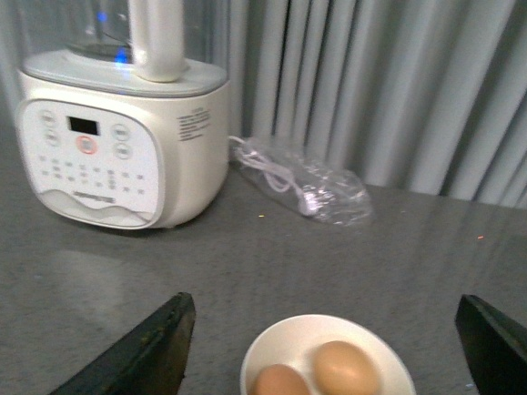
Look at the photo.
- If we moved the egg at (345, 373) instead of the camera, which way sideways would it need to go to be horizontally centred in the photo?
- left
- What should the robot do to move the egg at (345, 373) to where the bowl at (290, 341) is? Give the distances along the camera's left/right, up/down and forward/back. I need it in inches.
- 1.6 inches to the left, 0.6 inches up, 1.1 inches forward
